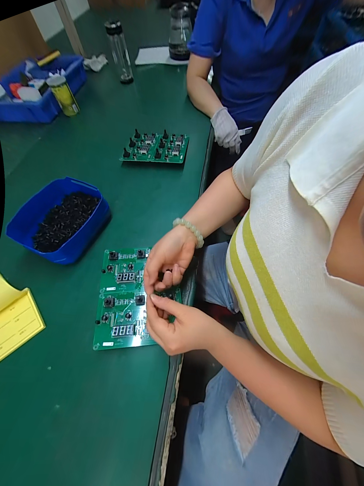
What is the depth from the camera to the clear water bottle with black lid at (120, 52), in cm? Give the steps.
Edges: (111, 20), (127, 84)
True size parallel to the image plane ≈ 29.1 cm
Apparent size = sqrt((127 - 111)^2 + (84 - 20)^2) = 66 px
Focal length ≈ 180 px
Depth = focal length * true size / apparent size = 180 * 29.1 / 66 = 79.4 cm
